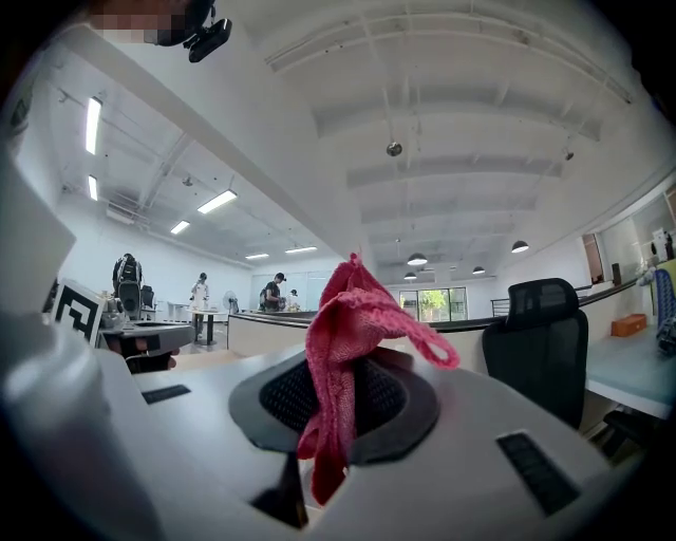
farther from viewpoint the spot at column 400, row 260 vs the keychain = Not in view
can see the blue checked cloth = N
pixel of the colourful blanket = Colourful blanket not found
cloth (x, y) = column 348, row 350
